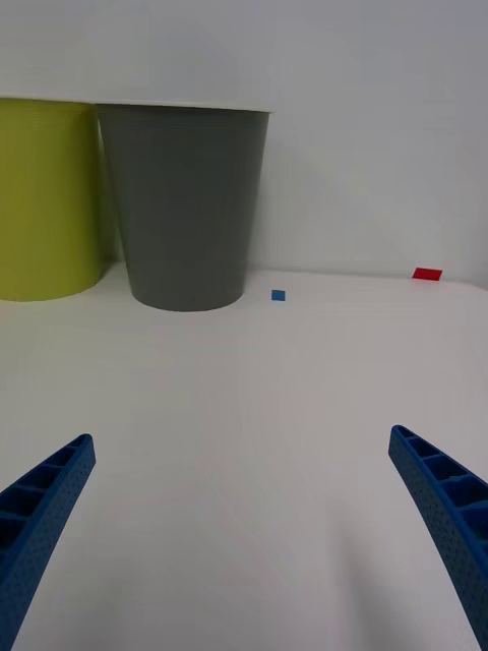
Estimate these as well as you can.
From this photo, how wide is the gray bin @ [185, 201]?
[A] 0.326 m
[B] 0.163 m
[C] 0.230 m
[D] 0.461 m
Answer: B
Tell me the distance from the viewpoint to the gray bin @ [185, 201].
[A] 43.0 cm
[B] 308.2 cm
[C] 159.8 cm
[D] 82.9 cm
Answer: A
